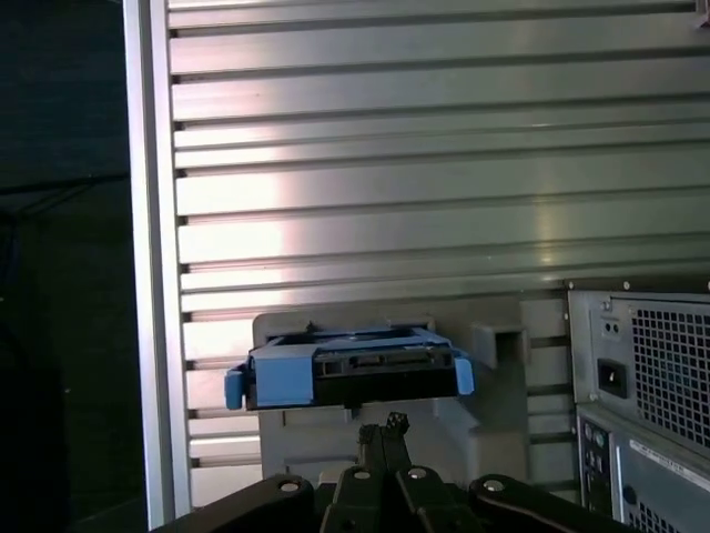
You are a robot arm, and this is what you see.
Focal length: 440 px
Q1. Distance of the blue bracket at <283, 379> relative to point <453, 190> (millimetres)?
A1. 231 mm.

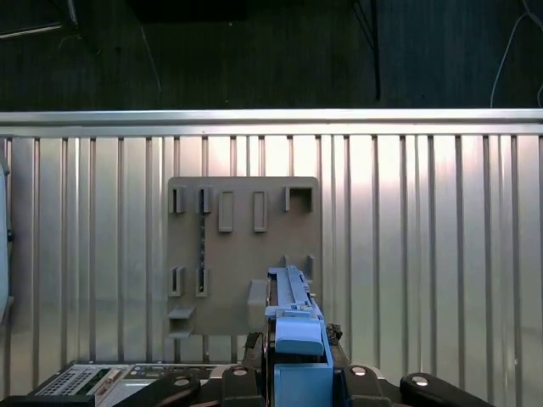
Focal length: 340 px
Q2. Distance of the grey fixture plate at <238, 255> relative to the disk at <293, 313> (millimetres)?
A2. 317 mm.

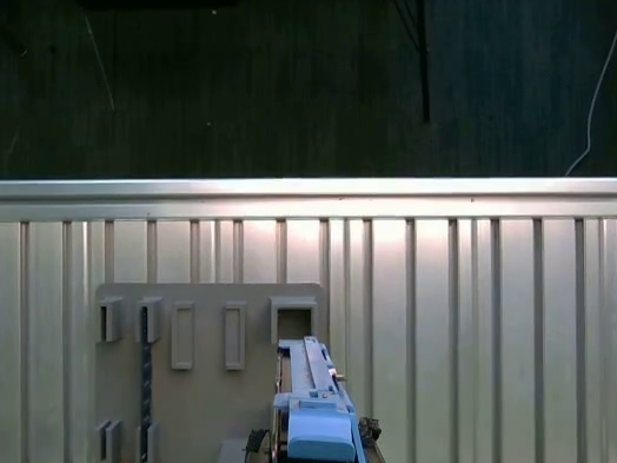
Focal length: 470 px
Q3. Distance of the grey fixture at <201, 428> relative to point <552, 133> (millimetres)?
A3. 1254 mm.

